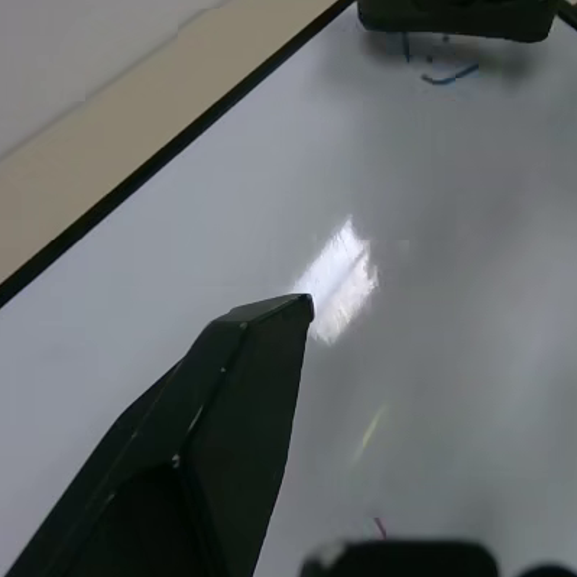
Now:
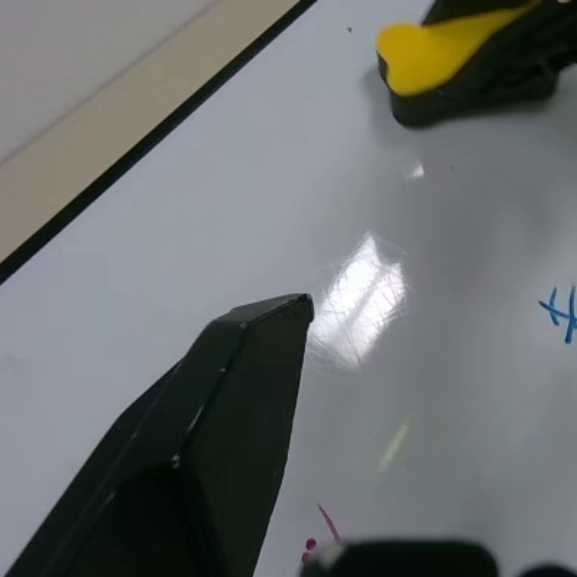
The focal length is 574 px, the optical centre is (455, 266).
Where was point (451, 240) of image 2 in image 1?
[502, 244]
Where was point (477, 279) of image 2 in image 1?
[528, 286]
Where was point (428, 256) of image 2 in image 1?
[479, 260]
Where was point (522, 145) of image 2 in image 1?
[570, 148]
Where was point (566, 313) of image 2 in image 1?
out of view
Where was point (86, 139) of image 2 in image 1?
[109, 129]
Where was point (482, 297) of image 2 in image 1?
[533, 304]
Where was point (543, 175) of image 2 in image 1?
out of view
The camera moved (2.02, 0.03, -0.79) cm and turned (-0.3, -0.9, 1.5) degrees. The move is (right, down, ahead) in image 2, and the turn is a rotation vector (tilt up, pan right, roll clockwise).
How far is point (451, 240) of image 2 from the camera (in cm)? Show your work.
Same point in image 1: (502, 244)
Lens distortion: small
Corrected for the turn = (502, 244) rotated by (0.3, 0.9, -1.5) degrees = (510, 240)
Shift in x = 510 - 451 = 59 px
Pixels from centre = 510 - 455 = 55 px
Depth = (focal length · move right - pixels from centre · move ahead) / shift = (574 · 2.02 - 55 · (-0.79)) / 59 = (1159.48 - (-43.45)) / 59 = 1202.93 / 59 = 20.4 cm
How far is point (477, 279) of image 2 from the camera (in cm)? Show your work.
Same point in image 1: (528, 286)
Lens distortion: small
Corrected for the turn = (528, 286) rotated by (0.3, 0.9, -1.5) degrees = (538, 281)
Shift in x = 538 - 477 = 61 px
Pixels from centre = 538 - 455 = 83 px
Depth = (focal length · move right - pixels from centre · move ahead) / shift = (574 · 2.02 - 83 · (-0.79)) / 61 = (1159.48 - (-65.57)) / 61 = 1225.05 / 61 = 20.1 cm
